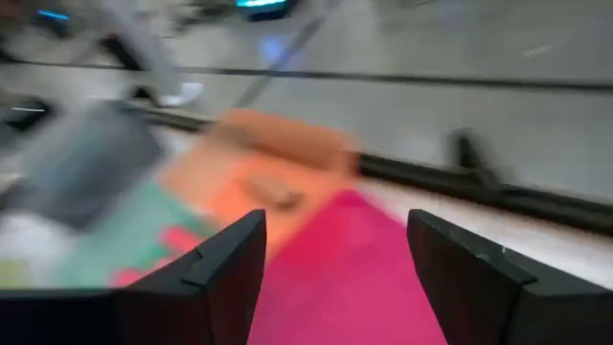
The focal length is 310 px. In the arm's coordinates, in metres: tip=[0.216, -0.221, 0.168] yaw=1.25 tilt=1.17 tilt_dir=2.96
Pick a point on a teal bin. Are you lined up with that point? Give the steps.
Teal bin: pixel (144, 239)
Spot straight below the gripper: below the picture
Error right in the picture ~ -0.278 m
Error up in the picture ~ 0.153 m
Picture right, in the arm's axes = (cos(yaw), sin(yaw)) = (cos(1.25), sin(1.25)) = (0.315, 0.949)
Picture up, in the arm's axes = (-sin(yaw), cos(yaw)) = (-0.949, 0.315)
Move = error right * picture right + error up * picture up = -0.278 * (0.315, 0.949) + 0.153 * (-0.949, 0.315) = (-0.233, -0.216) m
Goal = tip + move = (0.216, -0.221) + (-0.233, -0.216) = (-0.017, -0.437) m
Distance to move = sqrt((-0.233)**2 + (-0.216)**2) = 0.318 m
Lined up (within 0.02 m)? 0.318 >= 0.02, so no
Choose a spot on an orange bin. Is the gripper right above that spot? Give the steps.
Orange bin: pixel (278, 168)
Spot straight below the gripper: below the picture
Error right in the picture ~ -0.097 m
Error up in the picture ~ 0.214 m
Picture right, in the arm's axes = (cos(yaw), sin(yaw)) = (cos(1.25), sin(1.25)) = (0.315, 0.949)
Picture up, in the arm's axes = (-sin(yaw), cos(yaw)) = (-0.949, 0.315)
Move = error right * picture right + error up * picture up = -0.097 * (0.315, 0.949) + 0.214 * (-0.949, 0.315) = (-0.234, -0.025) m
Goal = tip + move = (0.216, -0.221) + (-0.234, -0.025) = (-0.018, -0.246) m
Distance to move = sqrt((-0.234)**2 + (-0.025)**2) = 0.235 m
Lined up (within 0.02 m)? 0.235 >= 0.02, so no
